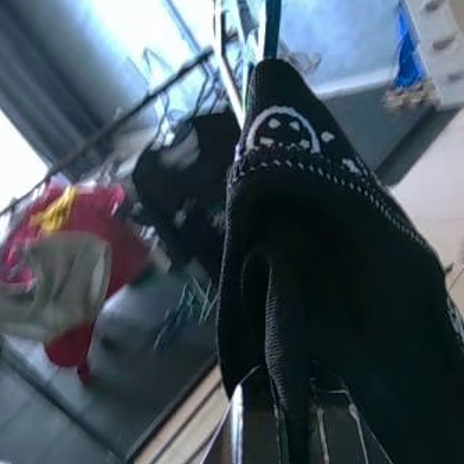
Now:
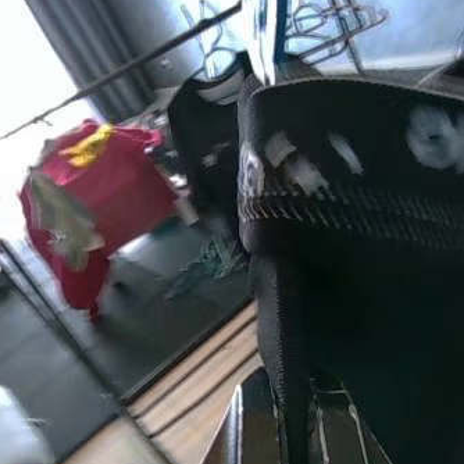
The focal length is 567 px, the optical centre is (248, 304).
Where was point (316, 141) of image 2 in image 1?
moved
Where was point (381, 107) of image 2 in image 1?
moved
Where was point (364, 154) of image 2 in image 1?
moved
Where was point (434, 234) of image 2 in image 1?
moved
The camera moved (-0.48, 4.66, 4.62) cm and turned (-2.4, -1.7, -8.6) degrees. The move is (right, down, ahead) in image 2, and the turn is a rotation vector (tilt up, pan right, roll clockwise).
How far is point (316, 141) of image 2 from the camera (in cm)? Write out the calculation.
Match in image 1: it moved, so can't triangulate
Depth ≈ 10.2 cm
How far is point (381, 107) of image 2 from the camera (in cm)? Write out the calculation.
Match in image 1: it moved, so can't triangulate
Depth ≈ 10.0 cm
